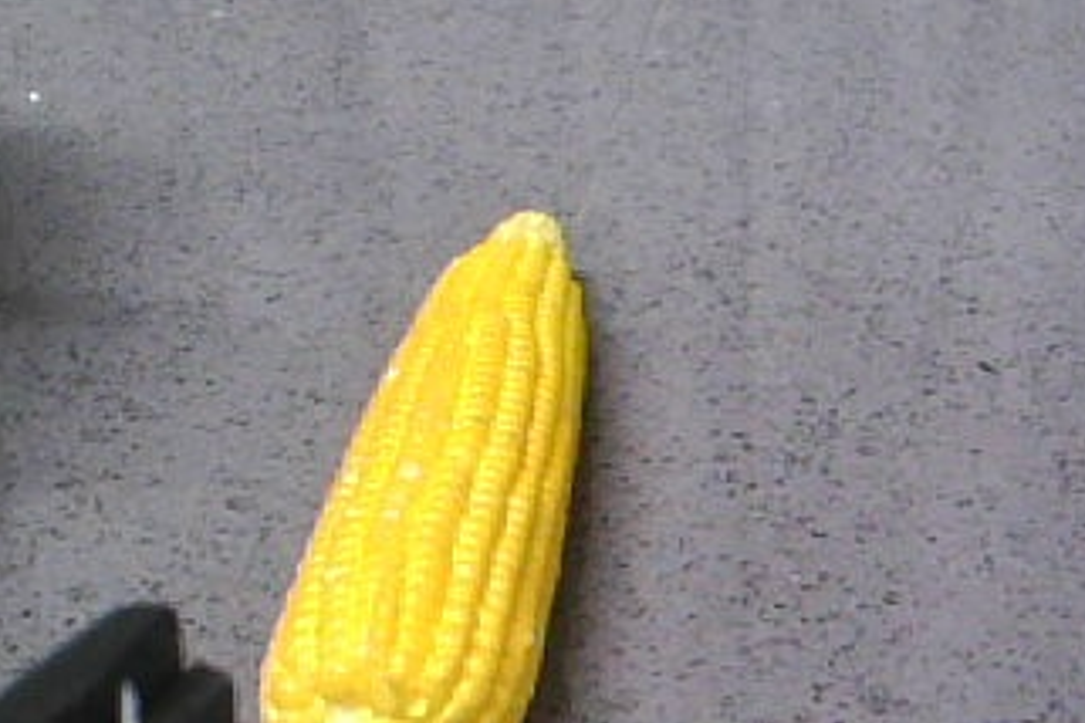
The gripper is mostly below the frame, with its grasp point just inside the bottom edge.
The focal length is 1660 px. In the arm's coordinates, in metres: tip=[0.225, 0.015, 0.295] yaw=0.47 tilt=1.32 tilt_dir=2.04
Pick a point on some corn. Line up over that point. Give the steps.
Corn: at (403, 657)
Where the gripper would land: below the image
Offset right in the image ≈ -0.068 m
Offset up in the image ≈ 0.130 m
Image right, in the arm's axes = (cos(yaw), sin(yaw)) = (cos(0.47), sin(0.47)) = (0.892, 0.453)
Image up, in the arm's axes = (-sin(yaw), cos(yaw)) = (-0.453, 0.892)
Move = offset right * image right + offset up * image up = -0.068 * (0.892, 0.453) + 0.130 * (-0.453, 0.892) = (-0.120, 0.085) m
Target = tip + move = (0.225, 0.015) + (-0.120, 0.085) = (0.105, 0.100) m
Length of the move = sqrt((-0.120)^2 + 0.085^2) = 0.147 m
Lined up before moving (within 0.02 m)? 0.147 >= 0.02, so no
